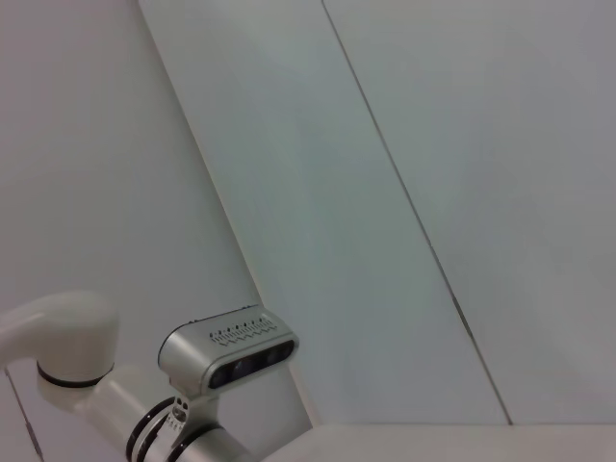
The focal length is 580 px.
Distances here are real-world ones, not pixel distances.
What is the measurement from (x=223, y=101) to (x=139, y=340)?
1.327 ft

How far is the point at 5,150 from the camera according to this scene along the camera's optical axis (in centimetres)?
84.9

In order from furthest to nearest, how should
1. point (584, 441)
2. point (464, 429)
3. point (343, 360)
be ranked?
point (343, 360) → point (464, 429) → point (584, 441)

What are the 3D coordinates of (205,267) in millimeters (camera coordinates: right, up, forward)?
(-185, -59, 992)

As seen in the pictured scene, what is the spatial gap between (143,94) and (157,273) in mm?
315

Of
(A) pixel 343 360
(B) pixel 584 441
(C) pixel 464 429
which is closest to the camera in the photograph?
(B) pixel 584 441

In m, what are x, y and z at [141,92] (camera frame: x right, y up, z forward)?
(-0.296, 0.240, 1.008)

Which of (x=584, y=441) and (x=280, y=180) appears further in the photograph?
(x=280, y=180)

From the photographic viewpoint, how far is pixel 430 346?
2.472 ft

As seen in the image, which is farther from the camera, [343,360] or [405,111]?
[343,360]

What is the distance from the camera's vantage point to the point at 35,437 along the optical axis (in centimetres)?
78.2

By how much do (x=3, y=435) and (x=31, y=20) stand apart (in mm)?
618

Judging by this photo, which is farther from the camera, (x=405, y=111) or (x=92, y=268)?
(x=92, y=268)

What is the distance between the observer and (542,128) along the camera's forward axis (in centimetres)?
56.2

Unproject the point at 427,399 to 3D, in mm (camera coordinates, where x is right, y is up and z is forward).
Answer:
(152, -224, 785)

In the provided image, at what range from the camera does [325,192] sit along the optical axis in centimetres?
83.2

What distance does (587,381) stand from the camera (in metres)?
0.597

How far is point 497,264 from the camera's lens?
0.643m

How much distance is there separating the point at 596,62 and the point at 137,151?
712mm

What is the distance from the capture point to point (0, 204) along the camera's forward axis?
827mm

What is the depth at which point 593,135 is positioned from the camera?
0.528 meters

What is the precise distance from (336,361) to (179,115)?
0.512 m

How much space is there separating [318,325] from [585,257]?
1.524 feet
